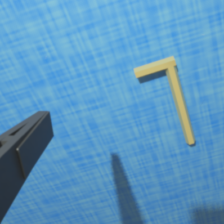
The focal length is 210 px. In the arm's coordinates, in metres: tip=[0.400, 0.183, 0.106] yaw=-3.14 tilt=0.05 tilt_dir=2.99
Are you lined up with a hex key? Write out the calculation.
Hex key: at (175, 91)
Spot straight below the gripper: (148, 76)
Error right in the image ≈ 0.021 m
Error up in the image ≈ -0.010 m
Image right, in the arm's axes = (cos(yaw), sin(yaw)) = (cos(-3.14), sin(-3.14)) = (-1.000, -0.002)
Image up, in the arm's axes = (-sin(yaw), cos(yaw)) = (0.002, -1.000)
Move = error right * image right + error up * image up = 0.021 * (-1.000, -0.002) + (-0.010) * (0.002, -1.000) = (-0.021, 0.010) m
Goal = tip + move = (0.400, 0.183) + (-0.021, 0.010) = (0.379, 0.193) m
Length of the move = sqrt((-0.021)^2 + 0.010^2) = 0.023 m
Lined up (within 0.02 m)? 0.023 >= 0.02, so no
